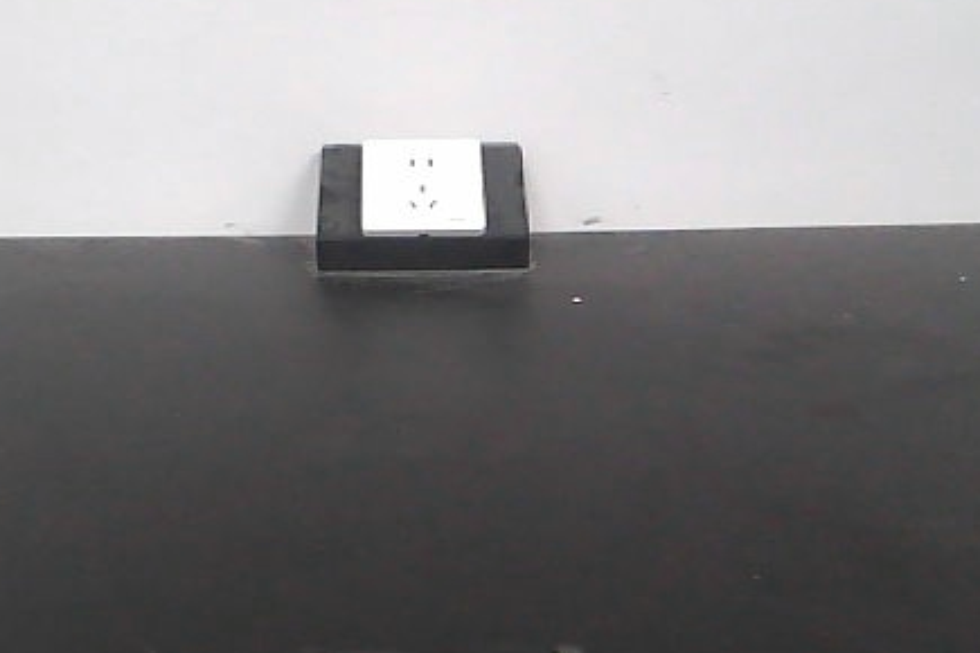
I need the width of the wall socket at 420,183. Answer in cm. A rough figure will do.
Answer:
9 centimetres
